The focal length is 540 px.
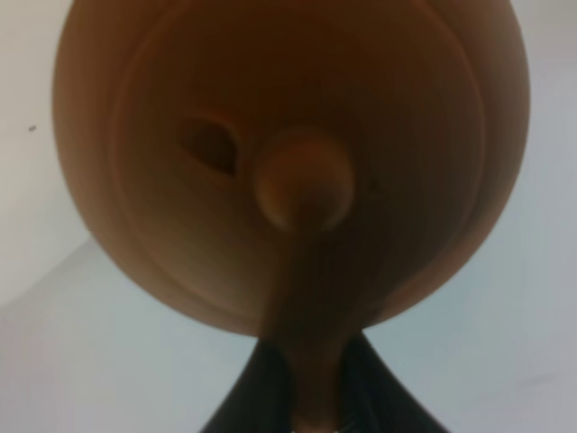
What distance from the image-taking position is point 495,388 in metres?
0.294

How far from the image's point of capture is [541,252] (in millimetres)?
270

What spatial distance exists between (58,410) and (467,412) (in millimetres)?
237

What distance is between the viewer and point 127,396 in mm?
320

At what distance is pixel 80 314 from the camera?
0.316 meters

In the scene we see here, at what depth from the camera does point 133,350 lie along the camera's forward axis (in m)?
0.315

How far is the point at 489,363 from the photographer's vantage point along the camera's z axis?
0.292 meters

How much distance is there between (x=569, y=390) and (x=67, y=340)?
27.8 centimetres

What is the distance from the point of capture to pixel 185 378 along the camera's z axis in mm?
312

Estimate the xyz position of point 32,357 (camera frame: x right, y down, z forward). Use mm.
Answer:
(-151, 82, 325)

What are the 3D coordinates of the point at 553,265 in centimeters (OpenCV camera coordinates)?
(13.1, 2.3, 27.1)

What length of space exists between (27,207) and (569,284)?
0.937ft

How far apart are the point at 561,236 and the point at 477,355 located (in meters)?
0.076

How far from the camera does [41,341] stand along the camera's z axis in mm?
323

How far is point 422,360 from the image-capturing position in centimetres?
30.0

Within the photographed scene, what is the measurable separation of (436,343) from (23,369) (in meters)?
0.241

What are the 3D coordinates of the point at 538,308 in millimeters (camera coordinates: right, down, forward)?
(128, 45, 278)

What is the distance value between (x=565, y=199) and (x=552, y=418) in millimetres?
118
